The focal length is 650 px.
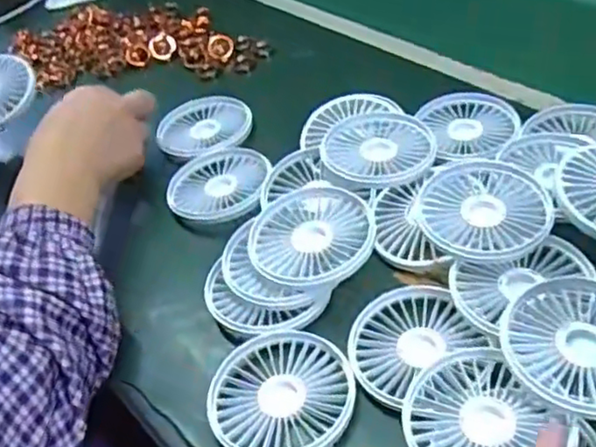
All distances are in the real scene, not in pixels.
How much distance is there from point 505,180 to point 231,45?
1.245 ft

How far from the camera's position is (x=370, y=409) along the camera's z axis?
1.274 feet

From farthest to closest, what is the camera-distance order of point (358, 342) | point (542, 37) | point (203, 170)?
1. point (542, 37)
2. point (203, 170)
3. point (358, 342)

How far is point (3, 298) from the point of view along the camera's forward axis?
376 mm

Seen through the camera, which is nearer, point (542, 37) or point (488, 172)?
point (488, 172)

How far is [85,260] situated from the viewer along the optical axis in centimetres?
44.1

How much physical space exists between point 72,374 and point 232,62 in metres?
0.417

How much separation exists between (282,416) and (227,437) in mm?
34

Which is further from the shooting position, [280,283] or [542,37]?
[542,37]

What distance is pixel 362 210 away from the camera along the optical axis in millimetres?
461

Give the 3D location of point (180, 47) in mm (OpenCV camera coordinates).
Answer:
(-131, -196, 733)

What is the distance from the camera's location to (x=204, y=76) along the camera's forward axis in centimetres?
70.2

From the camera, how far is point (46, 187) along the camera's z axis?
0.489 meters

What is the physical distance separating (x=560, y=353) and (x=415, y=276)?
0.403ft

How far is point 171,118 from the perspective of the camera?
0.623 m

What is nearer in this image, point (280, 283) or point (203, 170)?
point (280, 283)

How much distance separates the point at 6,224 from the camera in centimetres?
43.5

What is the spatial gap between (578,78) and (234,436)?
540mm

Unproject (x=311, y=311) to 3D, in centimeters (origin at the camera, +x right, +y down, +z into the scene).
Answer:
(0.9, 6.0, 43.6)

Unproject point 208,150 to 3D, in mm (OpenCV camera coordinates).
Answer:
(-80, -66, 583)

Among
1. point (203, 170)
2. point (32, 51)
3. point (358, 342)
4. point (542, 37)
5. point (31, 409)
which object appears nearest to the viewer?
point (31, 409)

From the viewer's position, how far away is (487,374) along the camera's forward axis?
1.208 feet

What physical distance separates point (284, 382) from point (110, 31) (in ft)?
1.854
